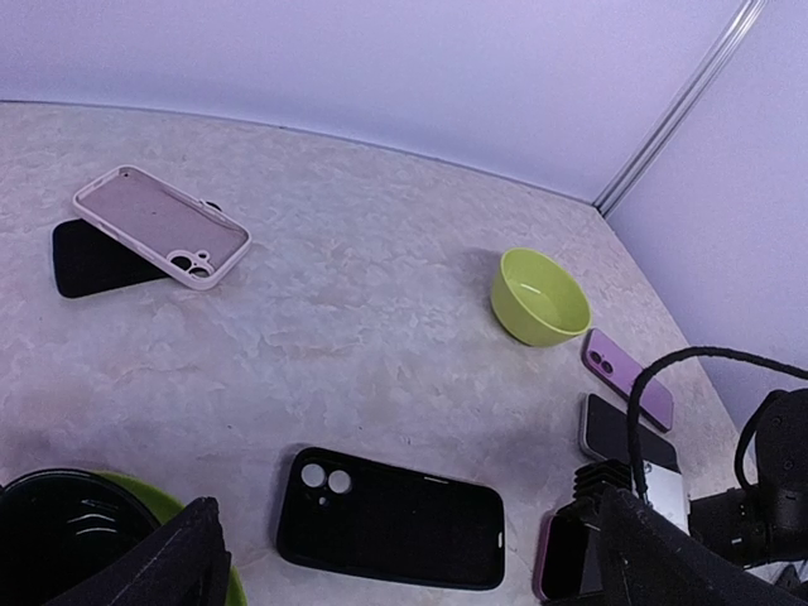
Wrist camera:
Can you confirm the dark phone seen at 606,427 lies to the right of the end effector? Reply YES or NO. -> YES.
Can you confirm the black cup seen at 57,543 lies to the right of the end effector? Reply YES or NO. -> NO.
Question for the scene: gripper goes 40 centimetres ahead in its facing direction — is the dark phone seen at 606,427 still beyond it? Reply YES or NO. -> NO.
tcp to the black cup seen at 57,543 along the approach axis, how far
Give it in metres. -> 0.017
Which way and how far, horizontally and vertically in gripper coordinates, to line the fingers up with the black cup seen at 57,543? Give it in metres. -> left 0.165 / down 0.077
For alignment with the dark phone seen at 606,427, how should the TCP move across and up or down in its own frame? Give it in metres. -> right 0.196 / down 0.195
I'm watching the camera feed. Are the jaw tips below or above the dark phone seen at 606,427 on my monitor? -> Below.
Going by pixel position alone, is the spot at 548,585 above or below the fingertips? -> Below.
